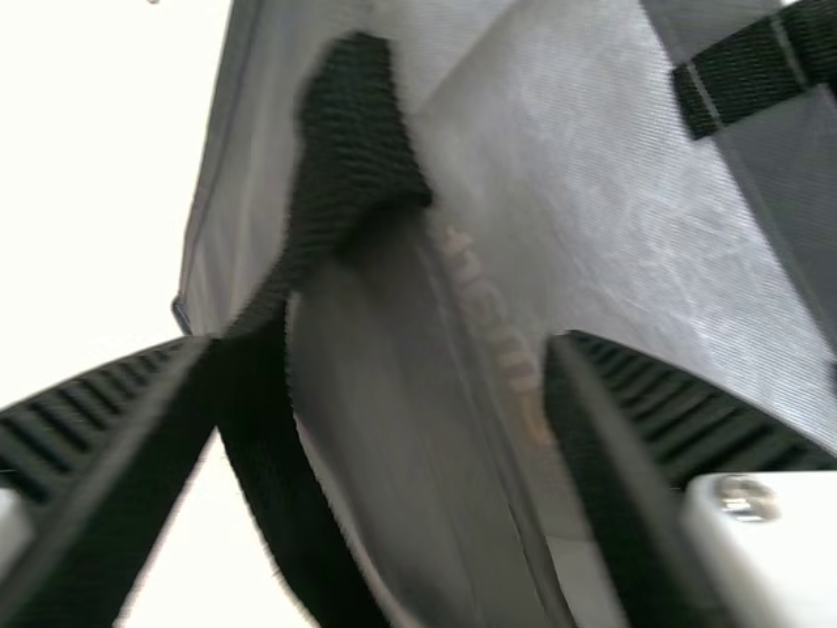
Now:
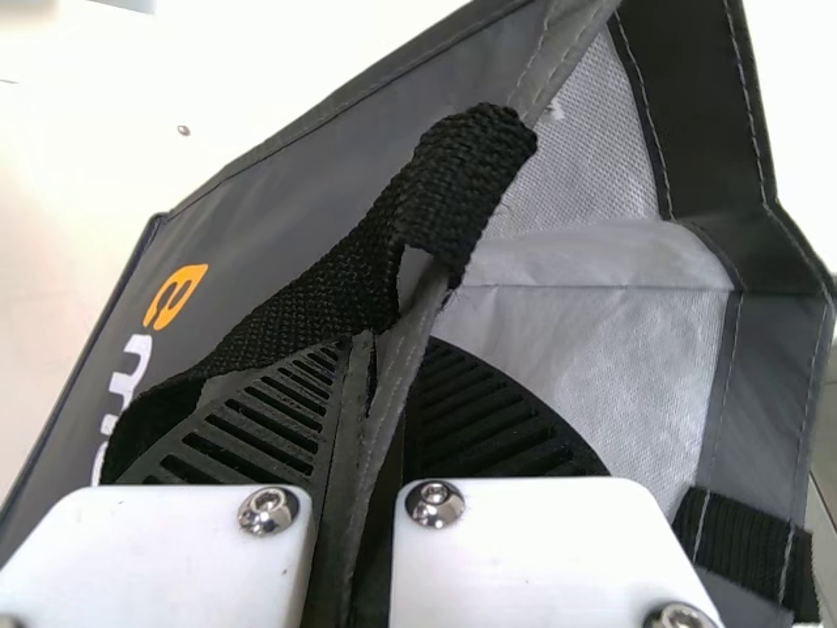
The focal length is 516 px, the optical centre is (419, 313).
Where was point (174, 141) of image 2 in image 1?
[139, 13]
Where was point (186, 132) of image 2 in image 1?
[153, 0]
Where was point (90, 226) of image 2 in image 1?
[39, 129]
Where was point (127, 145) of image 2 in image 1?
[76, 23]
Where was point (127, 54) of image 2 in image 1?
out of view
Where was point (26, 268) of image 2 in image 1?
out of view
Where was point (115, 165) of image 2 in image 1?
[63, 50]
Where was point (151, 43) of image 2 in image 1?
out of view
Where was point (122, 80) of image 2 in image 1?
out of view
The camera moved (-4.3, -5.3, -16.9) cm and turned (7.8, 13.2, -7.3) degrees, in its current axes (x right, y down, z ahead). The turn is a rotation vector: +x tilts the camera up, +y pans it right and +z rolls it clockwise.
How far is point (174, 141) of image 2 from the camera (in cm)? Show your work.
Match in image 1: (139, 13)
Lens distortion: small
Without the rotation = (139, 13) rotated by (-7.8, -13.2, 7.3) degrees = (34, 21)
Parallax in x = 34 − 174 = -140 px
Pixels from centre = 34 − 419 = -385 px
Depth = (focal length × move right − pixels from centre × move ahead) ÷ parallax = (516 × (-4.3) − (-385) × (-16.9)) ÷ (-140) = (-2218.8 − 6506.5) ÷ (-140) = -8725.3 ÷ (-140) = 62.3 cm
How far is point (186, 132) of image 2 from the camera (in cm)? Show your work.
Match in image 1: (153, 0)
Lens distortion: small
Without the rotation = (153, 0) rotated by (-7.8, -13.2, 7.3) degrees = (54, 12)
Parallax in x = 54 − 186 = -132 px
Pixels from centre = 54 − 419 = -365 px
Depth = (focal length × move right − pixels from centre × move ahead) ÷ parallax = (516 × (-4.3) − (-365) × (-16.9)) ÷ (-132) = (-2218.8 − 6168.5) ÷ (-132) = -8387.3 ÷ (-132) = 63.5 cm
